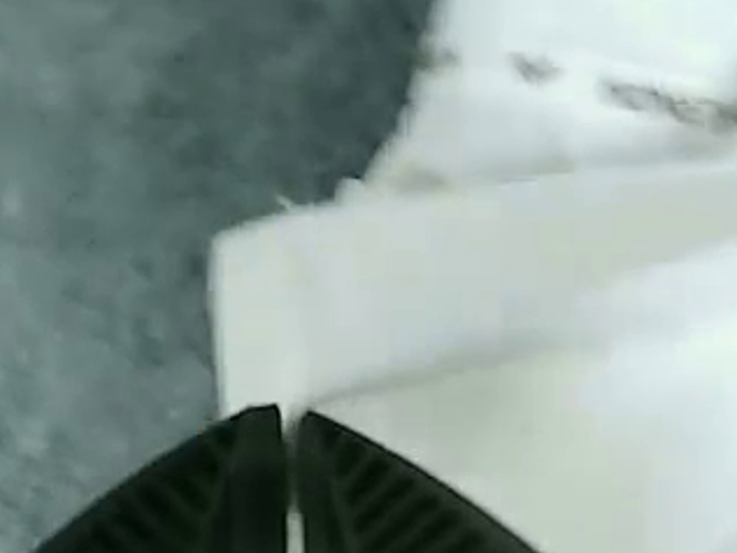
**For the white shirt located at (656, 298) and point (191, 293), whose distance to the camera is larger?**
Point (191, 293)

**For point (559, 198) and point (133, 147), whose distance to the camera is larger?**
Point (133, 147)

**For point (654, 426) and point (89, 372), whose distance to the camera is larger?**
Point (89, 372)

